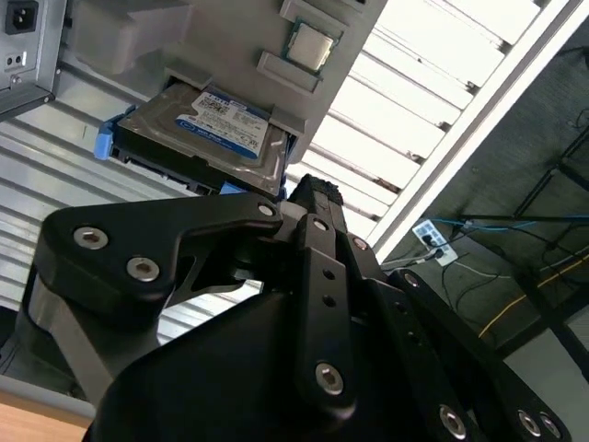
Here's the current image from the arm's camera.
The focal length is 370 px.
Which is closer to where the photo was taken from, the surface at (138,292) or the surface at (104,31)? Use a full sentence. In this photo, of the surface at (138,292) and the surface at (104,31), the one closer to the camera is the surface at (138,292).
Depth reading at the surface at (283,62)? [mm] Use a full sentence. Seen from the camera, the surface at (283,62) lies at a depth of 315 millimetres.
How far off is the surface at (571,364) from whoever took this picture? [mm] Use a full sentence. Along the camera's viewing axis, the surface at (571,364) is 1438 millimetres out.
Of the two, the surface at (548,229) and the surface at (346,209), which is closest to the camera? Use a full sentence. For the surface at (548,229) versus the surface at (346,209), closer to the camera is the surface at (346,209).
